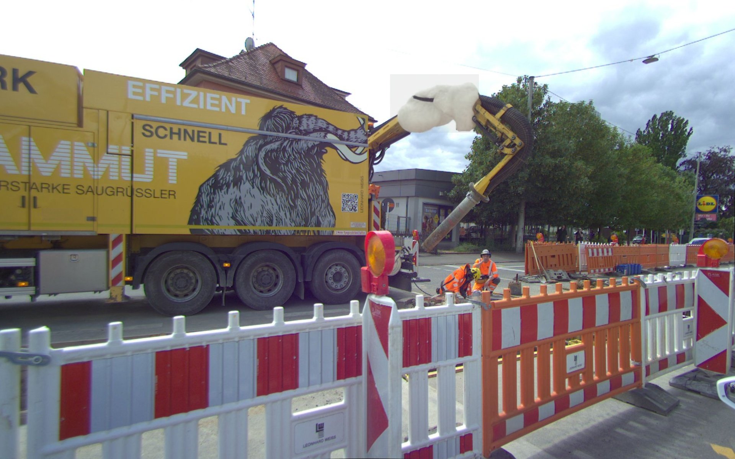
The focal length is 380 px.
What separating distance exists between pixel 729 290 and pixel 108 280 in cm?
849

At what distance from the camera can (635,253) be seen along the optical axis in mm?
15397

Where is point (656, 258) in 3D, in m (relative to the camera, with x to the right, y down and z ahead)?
(13.11, 1.16, 17.24)

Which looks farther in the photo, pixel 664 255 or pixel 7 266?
pixel 664 255

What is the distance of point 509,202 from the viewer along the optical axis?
71.1ft

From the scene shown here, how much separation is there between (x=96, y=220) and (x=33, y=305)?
240 centimetres

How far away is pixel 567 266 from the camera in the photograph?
13.0 meters

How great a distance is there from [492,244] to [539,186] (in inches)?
171

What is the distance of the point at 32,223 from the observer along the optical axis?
209 inches

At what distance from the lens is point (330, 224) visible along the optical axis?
7.28 metres

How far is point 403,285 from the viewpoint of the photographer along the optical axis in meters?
8.22

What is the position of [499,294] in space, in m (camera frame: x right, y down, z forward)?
(2.85, 1.32, 8.33)

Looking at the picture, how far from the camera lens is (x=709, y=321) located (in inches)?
154

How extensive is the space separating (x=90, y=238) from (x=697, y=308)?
27.1 ft

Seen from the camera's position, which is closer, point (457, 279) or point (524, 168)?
point (457, 279)

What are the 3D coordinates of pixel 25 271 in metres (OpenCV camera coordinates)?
(-5.12, 0.56, 5.59)

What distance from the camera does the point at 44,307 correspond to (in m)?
6.33

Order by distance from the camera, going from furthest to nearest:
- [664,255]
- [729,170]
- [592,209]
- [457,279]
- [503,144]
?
[729,170]
[592,209]
[664,255]
[457,279]
[503,144]

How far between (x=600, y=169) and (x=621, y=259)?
1325cm

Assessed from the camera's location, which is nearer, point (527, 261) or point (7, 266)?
point (7, 266)

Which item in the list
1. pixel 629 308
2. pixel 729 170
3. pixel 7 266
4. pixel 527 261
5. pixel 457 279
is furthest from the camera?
pixel 729 170

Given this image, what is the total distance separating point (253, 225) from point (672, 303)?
5.94m

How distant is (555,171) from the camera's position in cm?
2116
